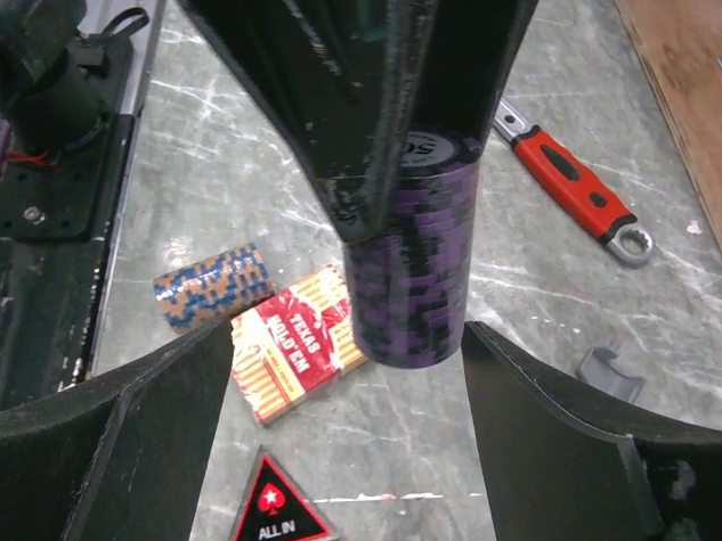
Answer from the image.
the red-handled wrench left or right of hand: right
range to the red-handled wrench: 0.372 metres
